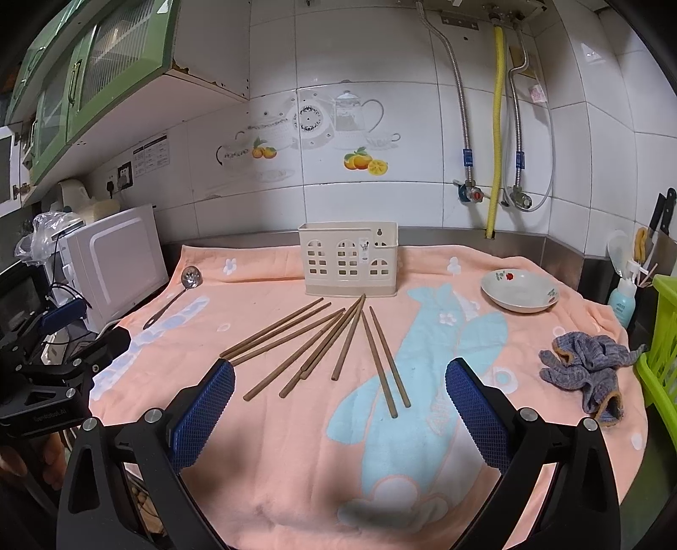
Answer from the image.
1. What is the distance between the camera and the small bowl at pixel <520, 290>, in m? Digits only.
0.477
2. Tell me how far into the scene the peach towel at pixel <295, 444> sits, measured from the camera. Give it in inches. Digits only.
9.3
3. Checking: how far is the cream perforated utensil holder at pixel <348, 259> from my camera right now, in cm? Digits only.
50.2
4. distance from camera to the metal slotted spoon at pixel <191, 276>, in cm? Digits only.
63.3
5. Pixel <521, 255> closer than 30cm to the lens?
No.
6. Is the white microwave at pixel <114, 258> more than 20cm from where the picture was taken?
Yes.
